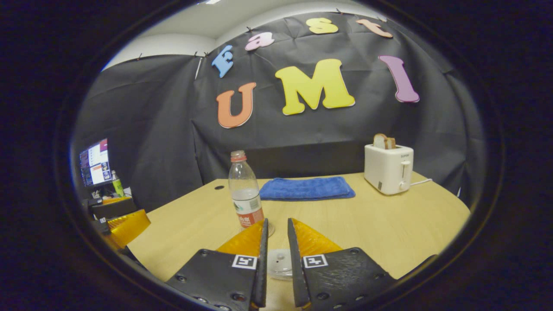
Give me the difference in range between the surface at (389, 169) and the surface at (244, 174), the first being farther.

57 mm

Give an estimate of the distance between the surface at (354, 124) and the surface at (320, 236).

577 mm

So how far is the surface at (244, 174) from the surface at (164, 115)?

958 mm

please estimate depth for the surface at (354, 124)

521 mm

Which object has the greater depth, the surface at (320, 236) or the surface at (164, 115)?

the surface at (164, 115)

How far into the scene is the surface at (327, 109), counting from the camera?

559 mm

